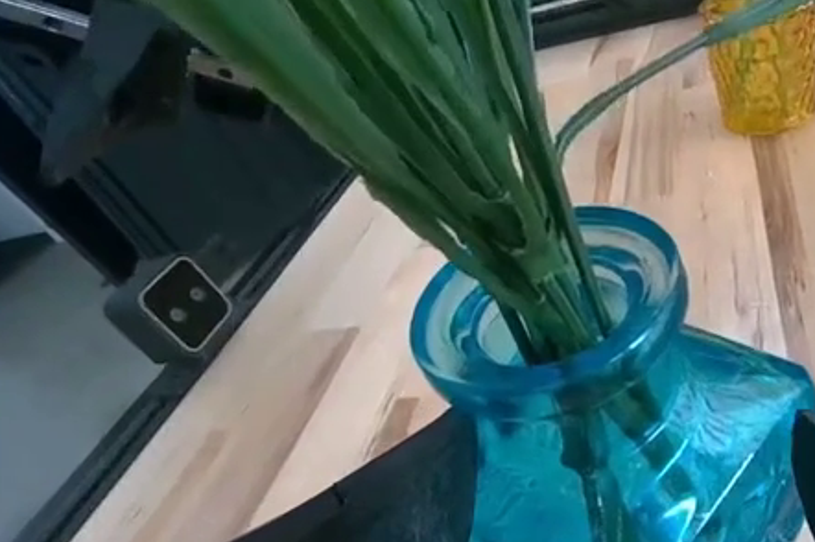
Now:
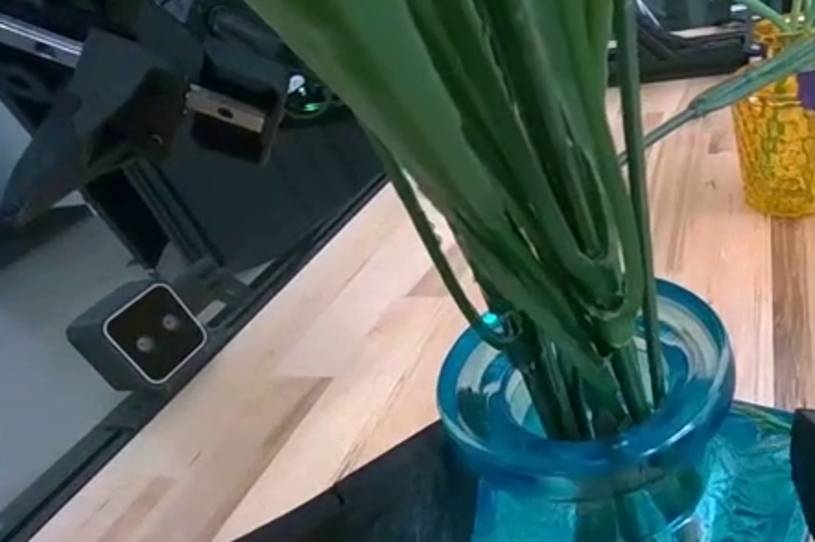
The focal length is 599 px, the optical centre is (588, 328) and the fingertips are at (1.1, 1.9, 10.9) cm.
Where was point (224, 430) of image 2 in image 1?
[267, 383]
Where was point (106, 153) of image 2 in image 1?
[120, 121]
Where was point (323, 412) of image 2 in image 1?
[360, 354]
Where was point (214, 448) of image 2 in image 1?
[262, 398]
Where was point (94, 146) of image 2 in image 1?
[112, 112]
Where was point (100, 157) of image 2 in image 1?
[117, 124]
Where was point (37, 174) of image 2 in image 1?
[68, 133]
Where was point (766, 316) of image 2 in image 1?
[758, 220]
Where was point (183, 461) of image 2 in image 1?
[235, 413]
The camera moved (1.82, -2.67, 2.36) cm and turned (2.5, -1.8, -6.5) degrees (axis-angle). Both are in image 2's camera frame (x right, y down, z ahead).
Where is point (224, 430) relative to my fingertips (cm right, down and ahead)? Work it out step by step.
Same point in image 1: (267, 383)
Lens distortion: small
With the camera's turn undone = (267, 383) rotated by (-2.5, 1.8, 6.5) degrees = (284, 373)
Disparity in x = 284 - 224 = 60 px
Pixels from centre = 284 - 588 = -304 px
Depth = (focal length * move right - pixels from centre * move ahead) / disparity = (599 * 1.82 - (-304) * 2.36) / 60 = (1090.18 - (-717.44)) / 60 = 1807.62 / 60 = 30.1 cm
Right of the camera ~ -18.5 cm
Down from the camera ~ 5.2 cm
From the fingertips = (right, down, depth) - fingertips = (-18.5, 5.2, 30.1) - (1.1, 1.9, 10.9) = (-19.6, 3.3, 19.2) cm
Between the fingers? no
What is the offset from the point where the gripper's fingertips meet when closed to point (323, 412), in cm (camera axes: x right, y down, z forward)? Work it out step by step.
Same point in image 1: (360, 354)
Lens distortion: small
With the camera's turn undone = (360, 354) rotated by (-2.5, 1.8, 6.5) degrees = (378, 355)
Disparity in y = 355 - 412 = -57 px
Pixels from centre = 355 - 328 = 27 px
Depth = (focal length * move down - pixels from centre * move ahead) / disparity = (599 * (-2.67) - 27 * 2.36) / (-57) = (-1599.33 - 63.72) / (-57) = -1663.05 / (-57) = 29.2 cm
Right of the camera = (x - centre x) * depth / focal length = (323 - 588) * 29.2 / 599 = -12.9 cm
Down from the camera = (y - centre y) * depth / focal length = (412 - 328) * 29.2 / 599 = 4.1 cm
From the fingertips = (right, down, depth) - fingertips = (-12.9, 4.1, 29.2) - (1.1, 1.9, 10.9) = (-14.0, 2.2, 18.3) cm
Between the fingers? no
